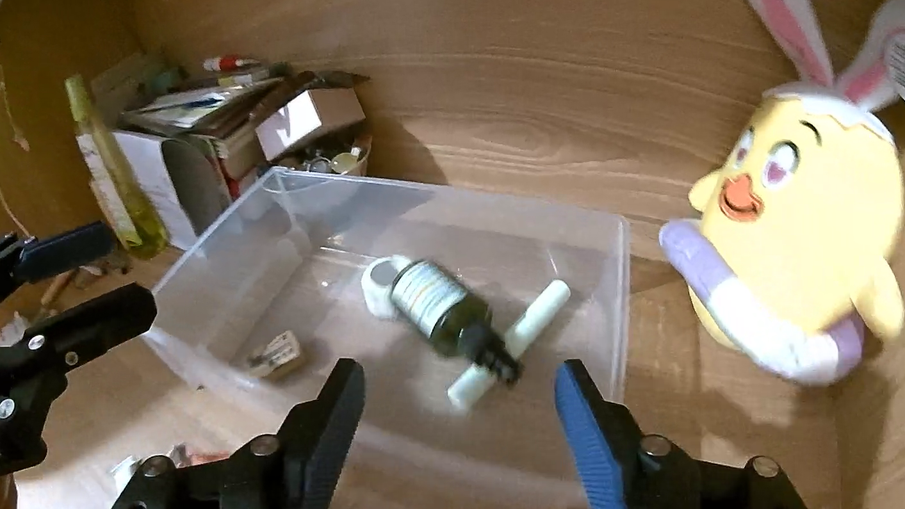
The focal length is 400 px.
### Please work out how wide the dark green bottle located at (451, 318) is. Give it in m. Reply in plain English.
Side to side, the width of the dark green bottle located at (451, 318) is about 0.038 m.

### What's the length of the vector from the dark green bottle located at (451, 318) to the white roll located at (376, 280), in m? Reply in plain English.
The Euclidean distance from the dark green bottle located at (451, 318) to the white roll located at (376, 280) measures 0.073 m.

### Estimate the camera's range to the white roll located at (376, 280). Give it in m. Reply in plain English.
In this image, the depth of the white roll located at (376, 280) is roughly 0.258 m.

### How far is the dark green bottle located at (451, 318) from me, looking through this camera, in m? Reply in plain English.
The camera is separated from the dark green bottle located at (451, 318) by 0.209 m.

